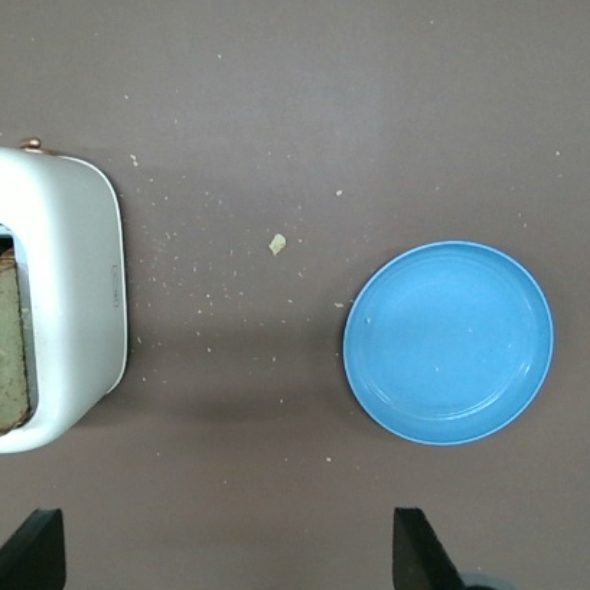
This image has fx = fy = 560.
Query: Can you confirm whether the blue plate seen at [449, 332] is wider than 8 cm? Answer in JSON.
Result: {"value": true}
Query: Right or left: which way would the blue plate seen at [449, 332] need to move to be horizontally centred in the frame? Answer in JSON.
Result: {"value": "left"}
